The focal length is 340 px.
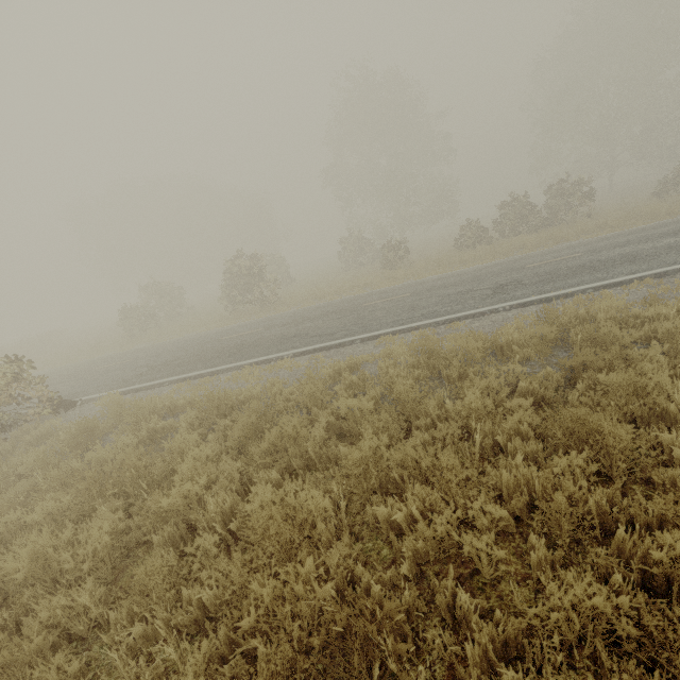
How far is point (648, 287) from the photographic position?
774 centimetres

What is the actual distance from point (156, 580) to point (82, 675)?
82cm

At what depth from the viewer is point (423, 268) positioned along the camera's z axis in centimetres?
1948

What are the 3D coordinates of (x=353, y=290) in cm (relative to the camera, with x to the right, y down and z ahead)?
(74, -274, 1886)

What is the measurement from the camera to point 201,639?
2.97 m

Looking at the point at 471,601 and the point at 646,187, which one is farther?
the point at 646,187

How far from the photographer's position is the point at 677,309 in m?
5.66

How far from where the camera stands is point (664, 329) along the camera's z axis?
524 centimetres

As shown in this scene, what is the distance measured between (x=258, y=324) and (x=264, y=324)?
1.56ft

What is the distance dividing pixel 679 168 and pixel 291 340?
24.6 meters

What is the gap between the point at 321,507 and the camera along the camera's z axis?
3395mm

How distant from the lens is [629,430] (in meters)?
3.33

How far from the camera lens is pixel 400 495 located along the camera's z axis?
13.0ft

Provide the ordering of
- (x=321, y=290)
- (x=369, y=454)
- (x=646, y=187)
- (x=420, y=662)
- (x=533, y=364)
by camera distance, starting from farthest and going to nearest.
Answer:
(x=646, y=187) > (x=321, y=290) > (x=533, y=364) > (x=369, y=454) > (x=420, y=662)

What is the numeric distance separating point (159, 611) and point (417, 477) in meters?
2.75

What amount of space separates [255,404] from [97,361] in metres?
14.8

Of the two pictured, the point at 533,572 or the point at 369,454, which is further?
the point at 369,454

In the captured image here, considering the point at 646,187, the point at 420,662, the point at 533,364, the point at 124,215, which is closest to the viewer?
the point at 420,662

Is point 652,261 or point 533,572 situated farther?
point 652,261

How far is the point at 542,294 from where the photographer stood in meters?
8.70

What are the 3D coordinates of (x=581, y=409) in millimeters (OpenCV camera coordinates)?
(2551, 734, 3588)
